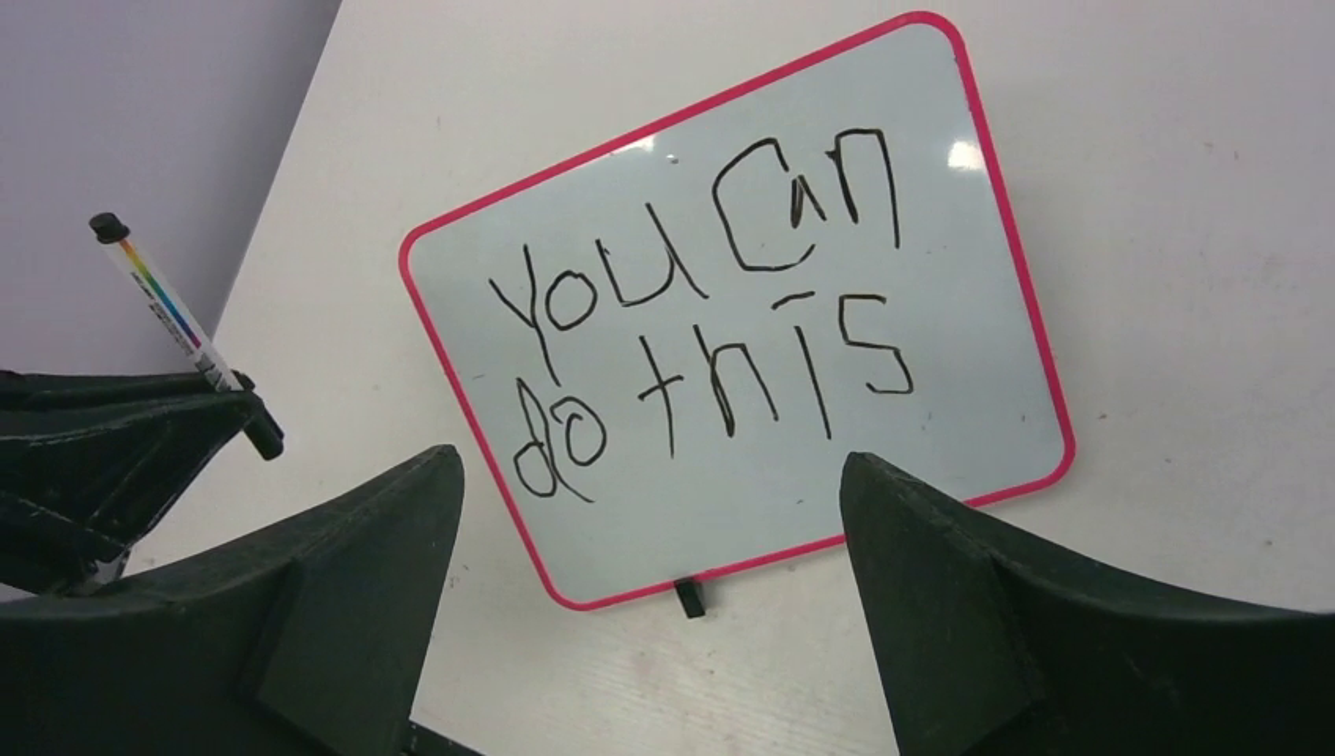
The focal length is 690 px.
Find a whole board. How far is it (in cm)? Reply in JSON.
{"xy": [943, 394], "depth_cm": 39.8}
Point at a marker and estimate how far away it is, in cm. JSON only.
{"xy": [181, 331], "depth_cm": 27.8}
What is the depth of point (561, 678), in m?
0.50
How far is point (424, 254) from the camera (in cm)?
42.5
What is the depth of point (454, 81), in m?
0.68
